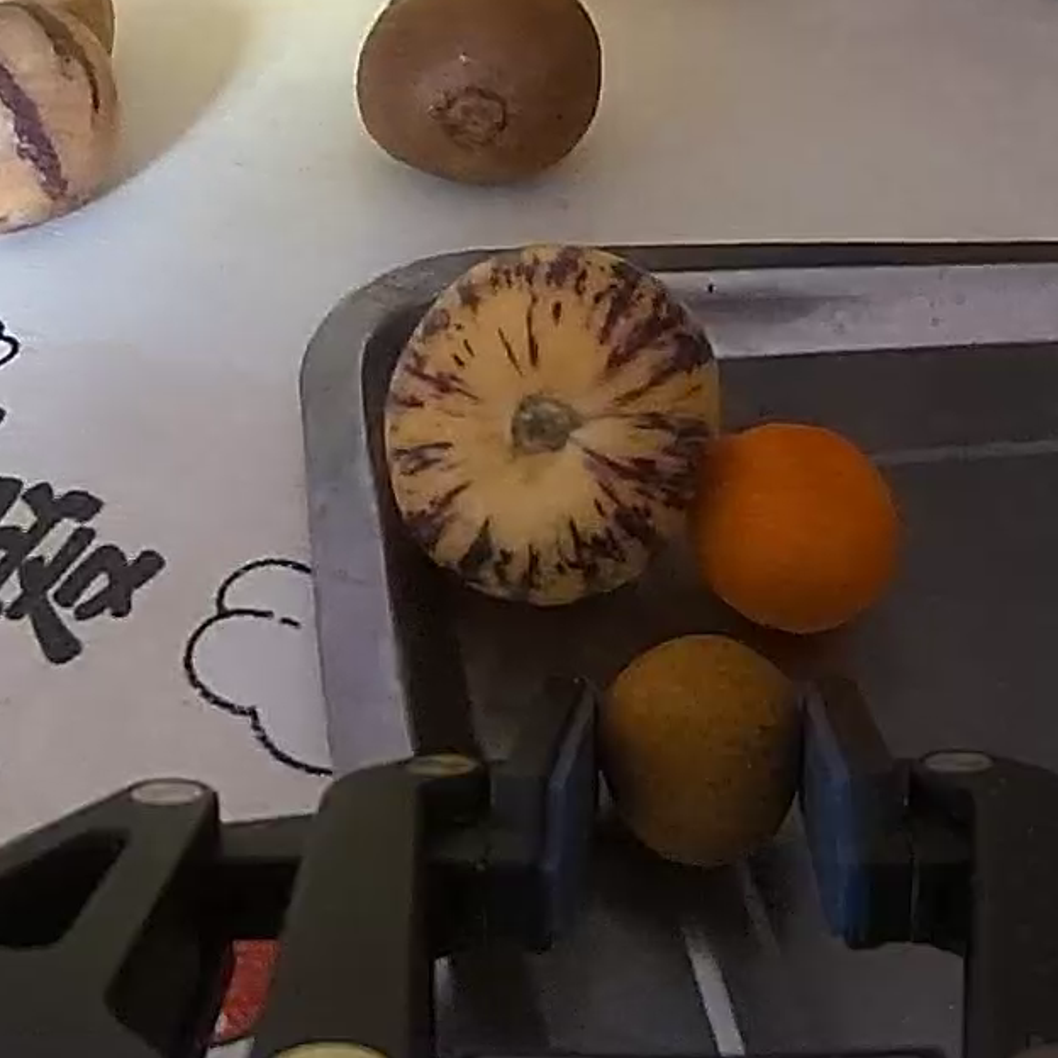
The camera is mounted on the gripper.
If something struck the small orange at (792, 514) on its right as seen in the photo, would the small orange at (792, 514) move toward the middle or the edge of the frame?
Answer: The middle
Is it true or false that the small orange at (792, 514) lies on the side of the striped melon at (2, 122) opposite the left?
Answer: True
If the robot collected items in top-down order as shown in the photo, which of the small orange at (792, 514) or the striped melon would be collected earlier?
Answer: The striped melon
